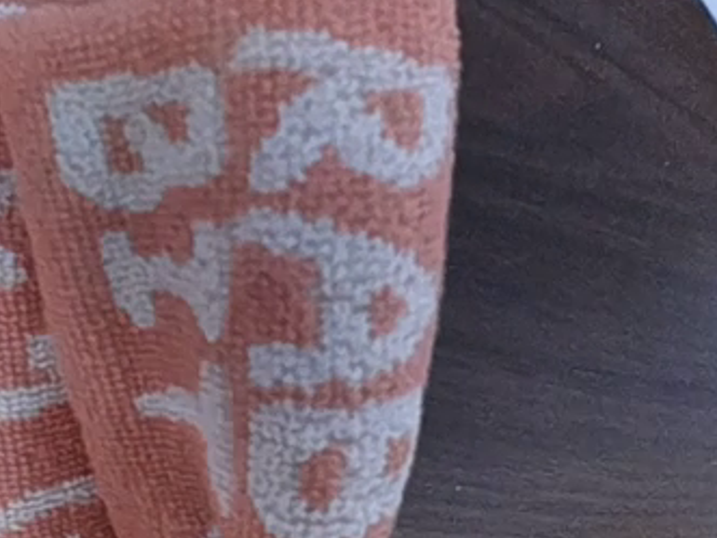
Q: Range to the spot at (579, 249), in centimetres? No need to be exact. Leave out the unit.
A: 16
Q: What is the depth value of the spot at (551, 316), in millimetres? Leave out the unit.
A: 162
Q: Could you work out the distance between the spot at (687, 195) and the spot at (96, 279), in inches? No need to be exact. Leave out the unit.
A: 6
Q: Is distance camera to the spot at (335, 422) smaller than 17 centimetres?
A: yes
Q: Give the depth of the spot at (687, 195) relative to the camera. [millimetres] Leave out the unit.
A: 179
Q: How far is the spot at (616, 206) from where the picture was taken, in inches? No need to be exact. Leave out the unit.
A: 7
